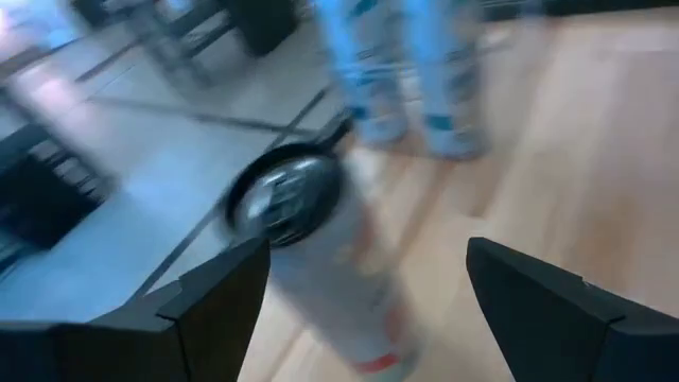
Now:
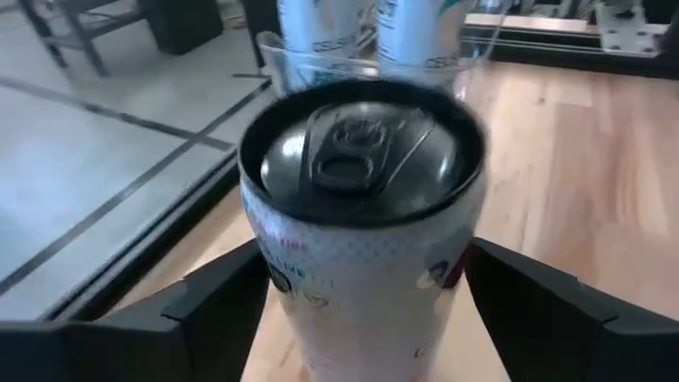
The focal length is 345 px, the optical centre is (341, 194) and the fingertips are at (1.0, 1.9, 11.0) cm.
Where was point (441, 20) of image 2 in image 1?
[456, 17]
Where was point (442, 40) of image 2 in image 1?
[460, 35]
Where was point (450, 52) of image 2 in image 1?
[467, 43]
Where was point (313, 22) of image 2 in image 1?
[352, 38]
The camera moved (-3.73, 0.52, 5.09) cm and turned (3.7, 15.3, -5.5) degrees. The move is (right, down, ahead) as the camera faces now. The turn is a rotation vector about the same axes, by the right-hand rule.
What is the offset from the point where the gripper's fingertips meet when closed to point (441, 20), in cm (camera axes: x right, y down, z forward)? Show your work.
In image 1: (456, 17)
Lens distortion: small
Corrected for the turn = (456, 17) rotated by (-3.7, -15.3, 5.5) degrees = (372, 60)
Parallax in x = 372 - 441 = -69 px
Pixels from centre = 372 - 341 = 31 px
Depth = (focal length * move right - pixels from centre * move ahead) / parallax = (345 * (-3.73) - 31 * 5.09) / (-69) = (-1286.85 - 157.79) / (-69) = -1444.64 / (-69) = 20.9 cm
Right of the camera = (x - centre x) * depth / focal length = (441 - 341) * 20.9 / 345 = 6.1 cm
Down from the camera = (y - centre y) * depth / focal length = (20 - 194) * 20.9 / 345 = -10.5 cm
From the fingertips = (right, down, depth) - fingertips = (6.1, -10.5, 20.9) - (1.0, 1.9, 11.0) = (5.1, -12.4, 9.9) cm
Would the fingertips close on that exact spot? no
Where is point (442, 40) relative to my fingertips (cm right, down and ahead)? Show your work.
In image 1: (460, 35)
Lens distortion: small
Corrected for the turn = (460, 35) rotated by (-3.7, -15.3, 5.5) degrees = (374, 76)
Parallax in x = 374 - 442 = -68 px
Pixels from centre = 374 - 341 = 33 px
Depth = (focal length * move right - pixels from centre * move ahead) / parallax = (345 * (-3.73) - 33 * 5.09) / (-68) = (-1286.85 - 167.97) / (-68) = -1454.82 / (-68) = 21.4 cm
Right of the camera = (x - centre x) * depth / focal length = (442 - 341) * 21.4 / 345 = 6.3 cm
Down from the camera = (y - centre y) * depth / focal length = (40 - 194) * 21.4 / 345 = -9.6 cm
From the fingertips = (right, down, depth) - fingertips = (6.3, -9.6, 21.4) - (1.0, 1.9, 11.0) = (5.3, -11.5, 10.4) cm
Would the fingertips close on that exact spot? no
